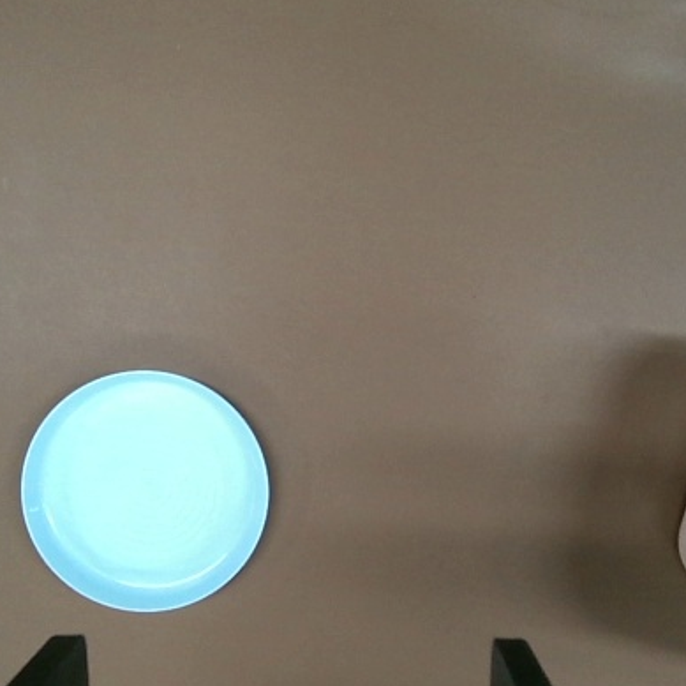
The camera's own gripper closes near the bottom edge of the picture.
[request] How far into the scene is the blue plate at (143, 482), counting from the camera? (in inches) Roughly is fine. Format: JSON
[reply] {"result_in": 21}
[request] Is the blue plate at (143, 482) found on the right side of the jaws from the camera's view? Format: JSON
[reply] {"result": false}
